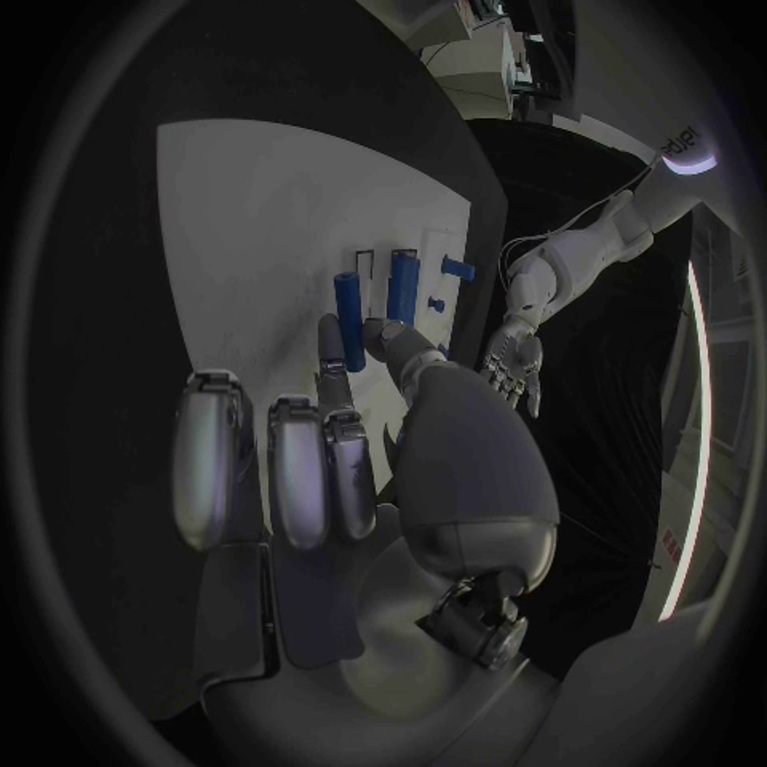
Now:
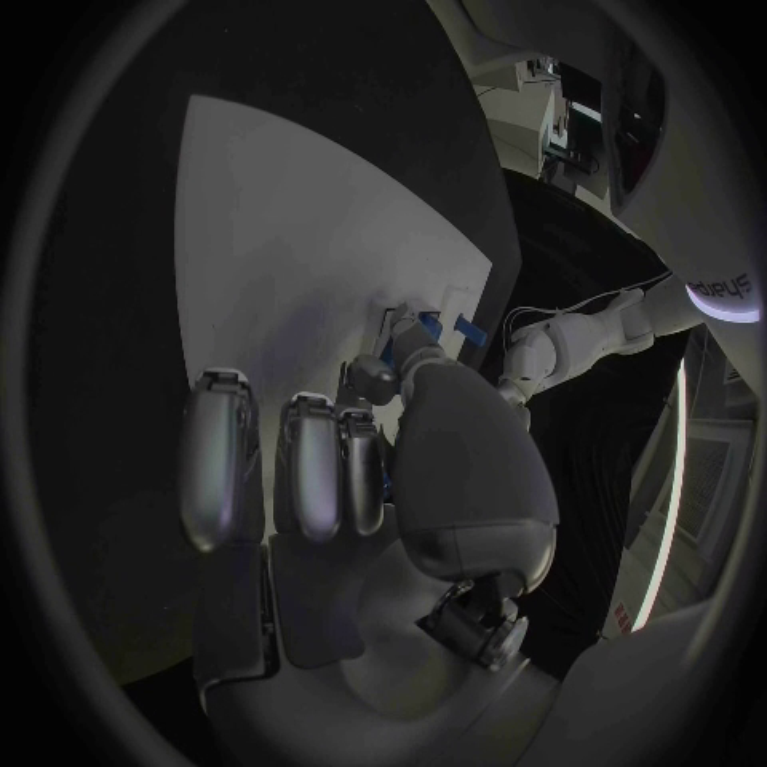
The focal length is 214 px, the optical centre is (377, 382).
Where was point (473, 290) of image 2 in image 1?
[455, 231]
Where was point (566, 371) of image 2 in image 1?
[569, 291]
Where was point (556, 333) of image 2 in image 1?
[553, 255]
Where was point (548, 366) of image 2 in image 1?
[550, 290]
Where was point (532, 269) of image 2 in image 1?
[522, 208]
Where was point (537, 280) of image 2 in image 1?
[529, 218]
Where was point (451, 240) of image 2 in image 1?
[415, 183]
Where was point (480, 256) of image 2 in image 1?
[457, 198]
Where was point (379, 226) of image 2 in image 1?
[334, 181]
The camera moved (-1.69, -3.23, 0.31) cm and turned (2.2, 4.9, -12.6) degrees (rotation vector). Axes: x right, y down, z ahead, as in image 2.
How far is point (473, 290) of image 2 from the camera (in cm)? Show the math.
In image 1: (455, 231)
Lens distortion: too large to triangulate
Estimated depth ≈ 29.8 cm
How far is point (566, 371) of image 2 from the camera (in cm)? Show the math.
In image 1: (569, 291)
Lens distortion: too large to triangulate
Estimated depth ≈ 35.2 cm
